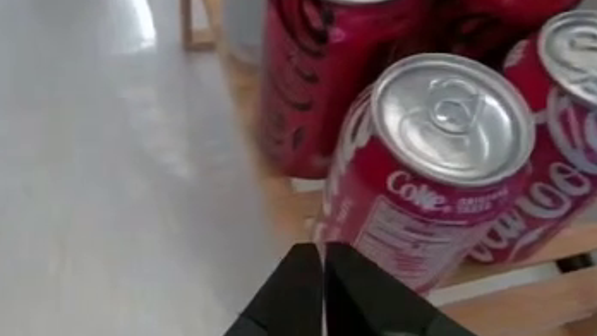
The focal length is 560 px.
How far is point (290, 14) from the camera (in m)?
0.222
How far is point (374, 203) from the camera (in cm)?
19.0
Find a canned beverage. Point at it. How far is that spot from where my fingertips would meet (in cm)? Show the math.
Where the fingertips would meet: at (320, 279), depth ≈ 10.9 cm
Canned beverage: at (436, 138), depth ≈ 18.1 cm
Forward = object depth - fingertip depth = 18.1 - 10.9 = 7.2 cm
Right of the fingertips ≈ 4.4 cm
Down from the fingertips ≈ -3.3 cm
Distance = √(forward² + right² + down²) = √(7.2² + 4.4² + (-3.3)²) = 9.1 cm
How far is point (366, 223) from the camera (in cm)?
20.1
